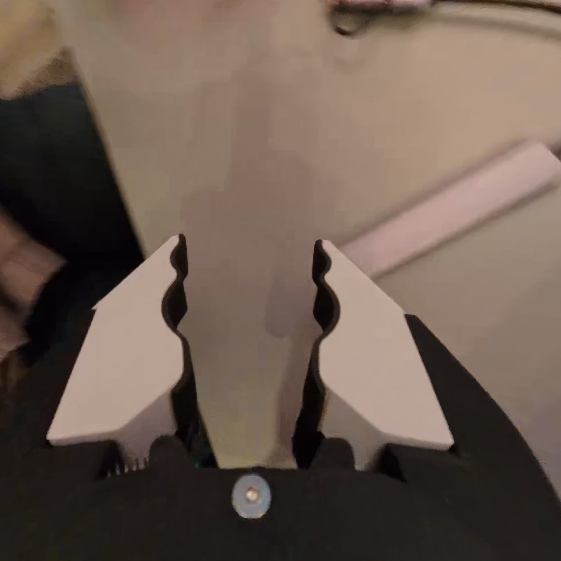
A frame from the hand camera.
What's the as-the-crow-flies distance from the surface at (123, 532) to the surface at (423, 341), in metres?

0.074 m.

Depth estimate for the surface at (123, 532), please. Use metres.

0.045 m.

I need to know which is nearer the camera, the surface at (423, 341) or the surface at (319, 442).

The surface at (423, 341).

